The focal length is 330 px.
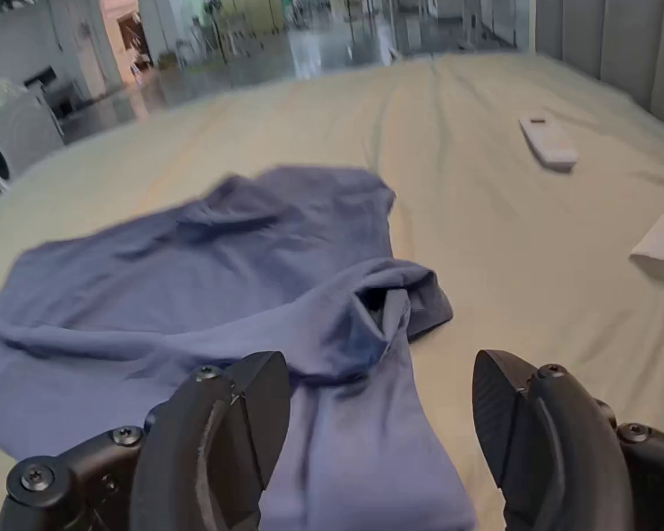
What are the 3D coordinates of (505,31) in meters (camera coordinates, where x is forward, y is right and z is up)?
(2.568, 1.820, 2.503)

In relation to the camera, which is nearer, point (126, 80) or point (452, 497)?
point (452, 497)

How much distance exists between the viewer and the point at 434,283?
22.3 centimetres

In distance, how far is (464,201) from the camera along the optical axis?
0.997 ft

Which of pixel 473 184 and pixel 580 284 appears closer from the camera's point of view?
pixel 580 284

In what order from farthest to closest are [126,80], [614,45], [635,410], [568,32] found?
[126,80] > [568,32] > [614,45] > [635,410]

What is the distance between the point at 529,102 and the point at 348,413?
534mm

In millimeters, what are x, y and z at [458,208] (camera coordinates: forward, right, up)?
(299, 122, 54)

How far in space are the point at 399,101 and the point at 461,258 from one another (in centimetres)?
38.5

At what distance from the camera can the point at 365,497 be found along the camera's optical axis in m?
0.149

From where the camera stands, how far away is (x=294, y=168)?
35.2 centimetres

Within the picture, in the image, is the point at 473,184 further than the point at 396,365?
Yes

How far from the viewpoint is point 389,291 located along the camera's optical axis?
0.707 feet

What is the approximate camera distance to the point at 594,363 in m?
0.166

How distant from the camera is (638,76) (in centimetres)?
32.8

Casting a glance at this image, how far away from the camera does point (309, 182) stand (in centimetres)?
33.8

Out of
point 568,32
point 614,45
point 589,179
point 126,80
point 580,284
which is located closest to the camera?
point 580,284

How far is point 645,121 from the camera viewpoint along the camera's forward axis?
320 millimetres

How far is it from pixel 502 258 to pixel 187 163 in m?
0.499

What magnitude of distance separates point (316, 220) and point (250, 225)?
6.8 cm

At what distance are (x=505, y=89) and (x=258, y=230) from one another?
0.508 m

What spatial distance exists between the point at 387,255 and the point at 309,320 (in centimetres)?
9.0

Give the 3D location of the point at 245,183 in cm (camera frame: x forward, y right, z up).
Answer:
(33.9, -9.4, 8.5)
